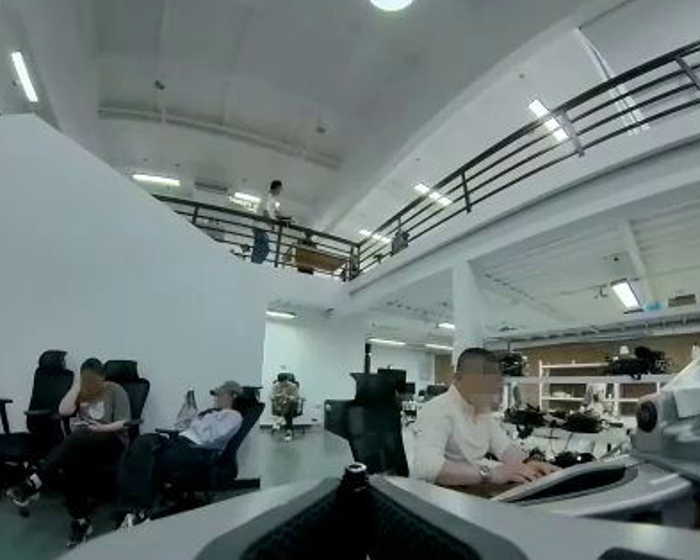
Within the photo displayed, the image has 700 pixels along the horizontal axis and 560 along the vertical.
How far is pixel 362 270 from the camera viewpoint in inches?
195.13

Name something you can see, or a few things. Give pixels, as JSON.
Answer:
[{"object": "pen", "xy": [351, 544]}]

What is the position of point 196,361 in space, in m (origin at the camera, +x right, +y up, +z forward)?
(-1.282, -0.623, 1.986)

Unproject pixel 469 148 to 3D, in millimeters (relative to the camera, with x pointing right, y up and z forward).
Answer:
(2261, 2626, 4974)

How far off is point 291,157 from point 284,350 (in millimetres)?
4039

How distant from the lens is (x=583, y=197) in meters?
1.681

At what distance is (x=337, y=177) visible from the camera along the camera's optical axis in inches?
239.75

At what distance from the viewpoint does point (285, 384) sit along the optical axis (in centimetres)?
428.2

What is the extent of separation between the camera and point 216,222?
399.1cm

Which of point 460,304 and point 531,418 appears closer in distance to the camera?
point 531,418

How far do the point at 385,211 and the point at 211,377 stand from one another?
6041 millimetres

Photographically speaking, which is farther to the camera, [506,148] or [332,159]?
[332,159]

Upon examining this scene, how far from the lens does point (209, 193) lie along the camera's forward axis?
6.138m

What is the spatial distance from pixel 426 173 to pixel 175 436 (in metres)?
6.153

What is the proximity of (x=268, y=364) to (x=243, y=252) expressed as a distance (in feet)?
6.492

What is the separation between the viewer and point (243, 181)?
6.264 m

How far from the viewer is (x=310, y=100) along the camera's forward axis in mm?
4577

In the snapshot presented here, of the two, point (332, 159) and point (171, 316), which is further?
point (332, 159)
